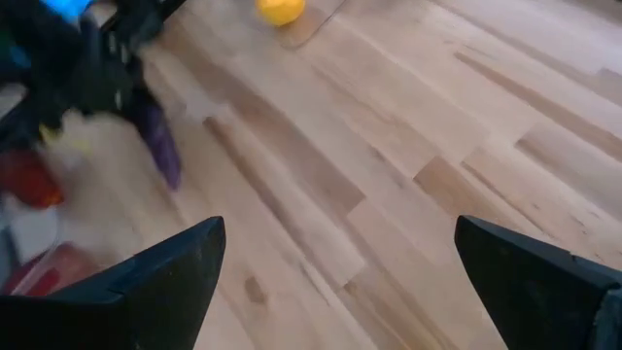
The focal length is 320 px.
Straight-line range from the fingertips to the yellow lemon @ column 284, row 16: 36 cm.
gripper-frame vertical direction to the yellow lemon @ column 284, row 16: Up.
